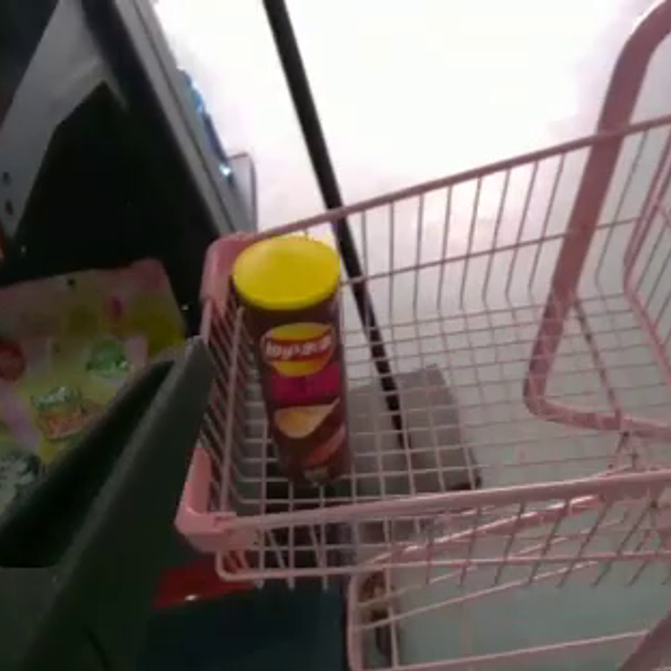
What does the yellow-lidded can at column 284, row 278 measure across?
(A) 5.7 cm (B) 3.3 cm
(A) 5.7 cm
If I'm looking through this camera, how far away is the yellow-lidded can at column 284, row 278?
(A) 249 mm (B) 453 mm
(B) 453 mm
